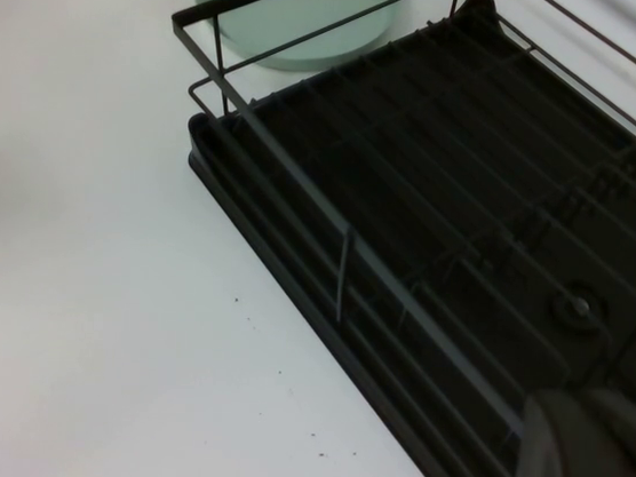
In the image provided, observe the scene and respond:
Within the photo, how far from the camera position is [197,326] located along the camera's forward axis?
44.2cm

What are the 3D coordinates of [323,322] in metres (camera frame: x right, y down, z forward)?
(0.003, 0.053, 0.431)

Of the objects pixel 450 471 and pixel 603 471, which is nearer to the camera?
pixel 603 471

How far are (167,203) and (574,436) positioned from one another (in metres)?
0.420

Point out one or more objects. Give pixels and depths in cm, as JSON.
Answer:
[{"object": "plate", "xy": [304, 16], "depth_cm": 60.2}]

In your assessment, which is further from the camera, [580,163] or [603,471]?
[580,163]

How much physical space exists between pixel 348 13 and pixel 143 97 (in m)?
0.198

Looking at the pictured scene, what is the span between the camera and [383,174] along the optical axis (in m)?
0.512

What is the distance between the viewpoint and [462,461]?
1.253 ft

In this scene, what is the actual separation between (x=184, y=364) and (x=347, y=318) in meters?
0.106

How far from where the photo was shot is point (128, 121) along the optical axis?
0.523 m

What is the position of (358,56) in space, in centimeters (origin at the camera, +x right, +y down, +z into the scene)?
(3.4, -15.3, 58.3)

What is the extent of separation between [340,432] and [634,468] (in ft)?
1.090

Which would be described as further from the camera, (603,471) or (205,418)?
(205,418)

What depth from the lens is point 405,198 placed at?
50.2 centimetres

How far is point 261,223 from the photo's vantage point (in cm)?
47.1

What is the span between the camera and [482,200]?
50.4 centimetres

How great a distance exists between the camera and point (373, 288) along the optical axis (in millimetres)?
436
